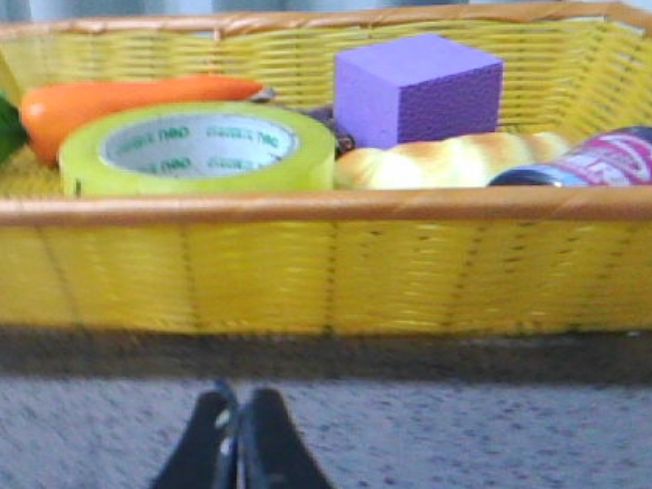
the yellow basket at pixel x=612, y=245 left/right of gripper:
right
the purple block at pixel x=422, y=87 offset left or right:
right 3.5 inches
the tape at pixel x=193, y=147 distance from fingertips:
9.7 inches
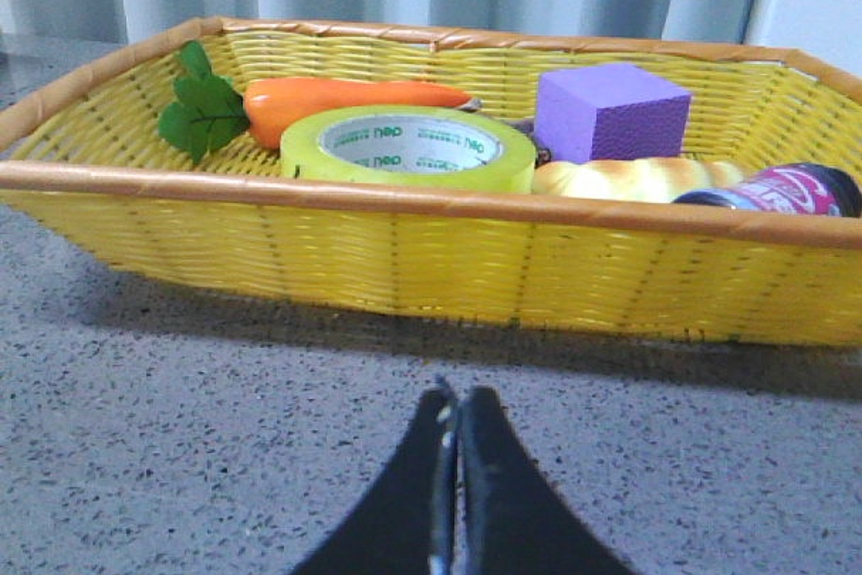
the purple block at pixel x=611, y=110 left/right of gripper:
right
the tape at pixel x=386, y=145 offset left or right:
left 1.3 inches
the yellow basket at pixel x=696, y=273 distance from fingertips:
5.6 inches
